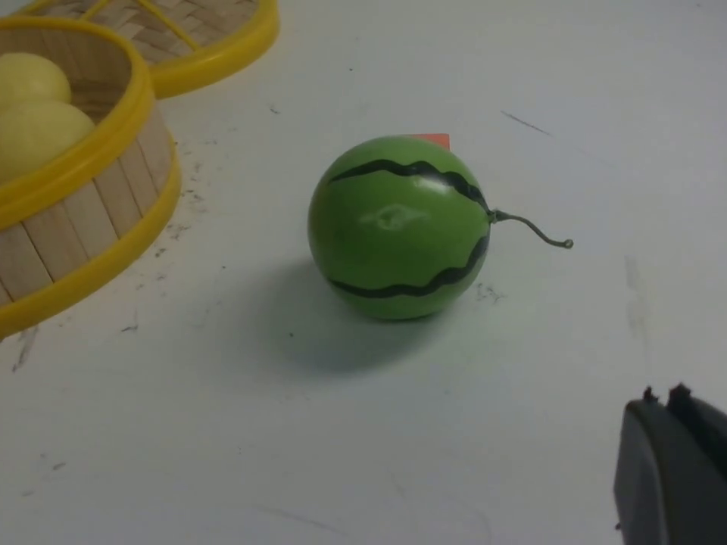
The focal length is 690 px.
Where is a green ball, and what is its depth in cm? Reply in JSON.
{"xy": [397, 228], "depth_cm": 25.4}
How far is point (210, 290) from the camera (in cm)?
32.8
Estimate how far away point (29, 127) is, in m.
0.33
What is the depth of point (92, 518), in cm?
24.5
